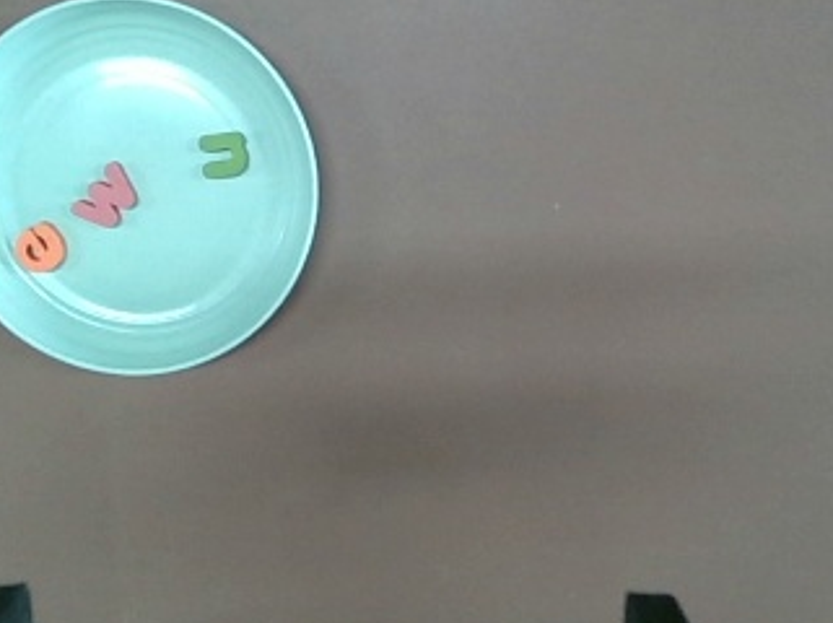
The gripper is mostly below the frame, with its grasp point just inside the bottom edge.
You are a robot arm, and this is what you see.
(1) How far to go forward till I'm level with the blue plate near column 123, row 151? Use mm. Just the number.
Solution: 385
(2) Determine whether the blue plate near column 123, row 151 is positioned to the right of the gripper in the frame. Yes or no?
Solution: No.
